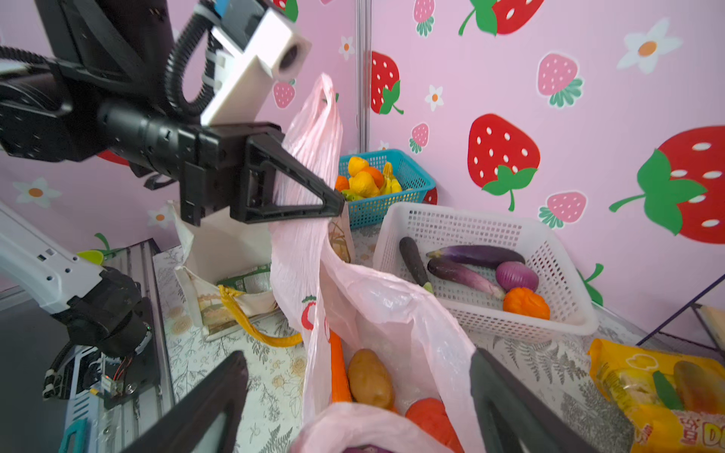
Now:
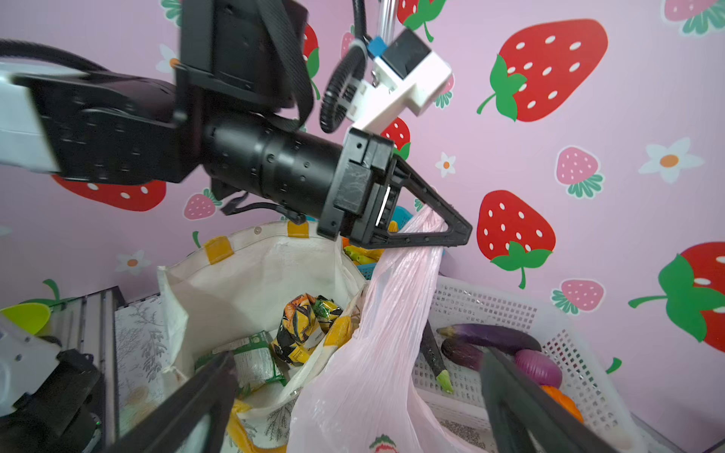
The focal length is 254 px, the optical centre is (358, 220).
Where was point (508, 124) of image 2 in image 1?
[488, 41]
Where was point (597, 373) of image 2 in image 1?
[568, 273]
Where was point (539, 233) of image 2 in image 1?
[525, 152]
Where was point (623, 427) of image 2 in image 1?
[582, 312]
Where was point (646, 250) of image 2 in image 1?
[625, 150]
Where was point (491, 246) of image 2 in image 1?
[481, 173]
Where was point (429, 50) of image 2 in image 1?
moved
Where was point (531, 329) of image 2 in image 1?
[516, 246]
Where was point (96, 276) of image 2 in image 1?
[133, 229]
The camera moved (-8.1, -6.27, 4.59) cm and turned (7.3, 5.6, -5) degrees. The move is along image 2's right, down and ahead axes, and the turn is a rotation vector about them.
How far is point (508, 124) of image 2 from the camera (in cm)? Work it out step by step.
Match in image 1: (488, 41)
Lens distortion: small, but non-square pixels can throw off triangulation
Estimated depth ≈ 56.3 cm
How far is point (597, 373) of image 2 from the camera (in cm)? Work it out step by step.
Match in image 1: (568, 273)
Lens distortion: small, but non-square pixels can throw off triangulation
Estimated depth ≈ 42.2 cm
